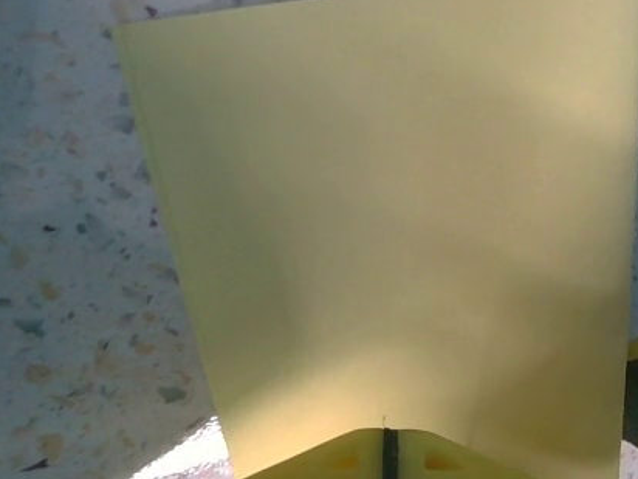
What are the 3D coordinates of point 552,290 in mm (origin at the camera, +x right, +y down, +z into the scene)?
(51, 11, 128)

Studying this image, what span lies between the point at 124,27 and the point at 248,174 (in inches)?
1.04

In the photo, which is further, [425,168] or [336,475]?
[425,168]

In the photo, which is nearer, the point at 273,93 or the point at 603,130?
the point at 273,93

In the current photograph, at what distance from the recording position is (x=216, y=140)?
3.56 inches

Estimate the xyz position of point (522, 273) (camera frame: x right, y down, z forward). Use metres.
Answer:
(0.043, 0.007, 0.124)

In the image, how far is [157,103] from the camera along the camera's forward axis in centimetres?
8.5

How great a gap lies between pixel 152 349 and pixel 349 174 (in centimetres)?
4.2

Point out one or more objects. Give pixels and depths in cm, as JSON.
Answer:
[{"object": "sheet", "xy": [398, 197], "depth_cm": 10.8}]

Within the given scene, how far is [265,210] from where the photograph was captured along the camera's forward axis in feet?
0.318

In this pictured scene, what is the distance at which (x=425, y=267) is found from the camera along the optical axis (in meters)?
0.114

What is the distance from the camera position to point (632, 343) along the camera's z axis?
0.518 ft

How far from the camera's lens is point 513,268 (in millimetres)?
122

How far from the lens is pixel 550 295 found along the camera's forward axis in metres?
0.128

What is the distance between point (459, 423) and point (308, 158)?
68 millimetres

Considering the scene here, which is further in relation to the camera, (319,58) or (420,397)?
(420,397)

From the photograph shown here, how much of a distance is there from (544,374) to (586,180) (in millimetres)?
45

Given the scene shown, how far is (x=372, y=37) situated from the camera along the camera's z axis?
0.099 m
